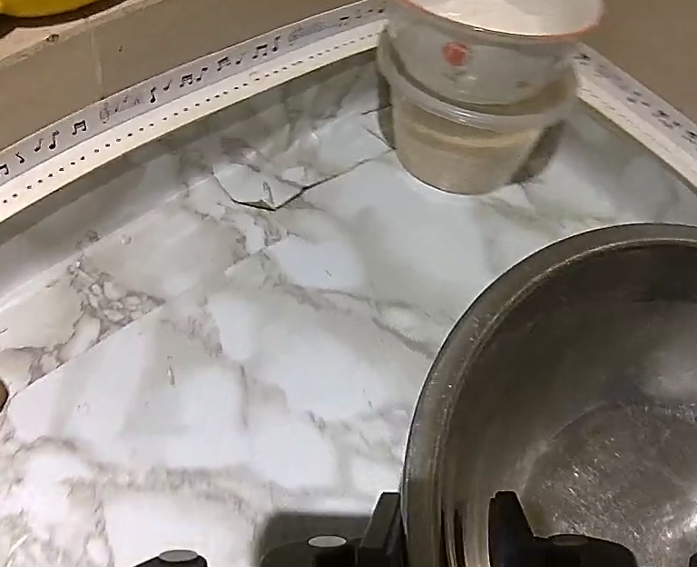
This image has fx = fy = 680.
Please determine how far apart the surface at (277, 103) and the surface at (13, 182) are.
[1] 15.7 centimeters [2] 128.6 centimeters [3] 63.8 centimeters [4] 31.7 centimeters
[1] 15.7 centimeters

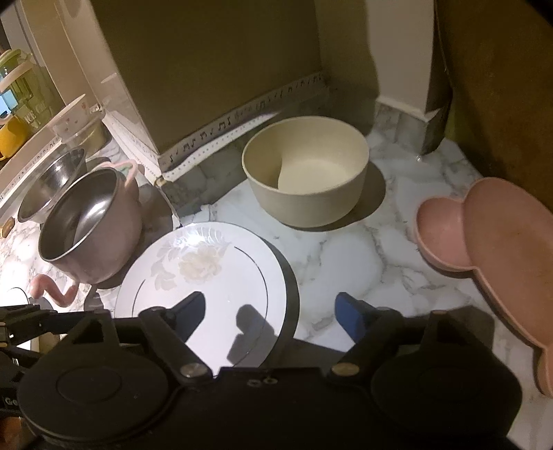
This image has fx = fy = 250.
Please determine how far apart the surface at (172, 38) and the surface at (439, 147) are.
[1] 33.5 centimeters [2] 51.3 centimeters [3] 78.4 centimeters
[1] 33.5 centimeters

